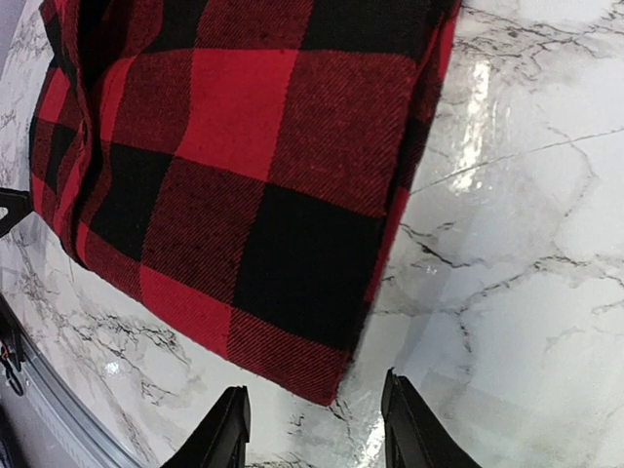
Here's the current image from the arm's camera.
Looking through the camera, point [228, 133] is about 0.103 m away.
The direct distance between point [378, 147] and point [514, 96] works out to 0.054 m.
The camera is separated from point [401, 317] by 0.106 m.
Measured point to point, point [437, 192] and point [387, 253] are 0.025 m apart.
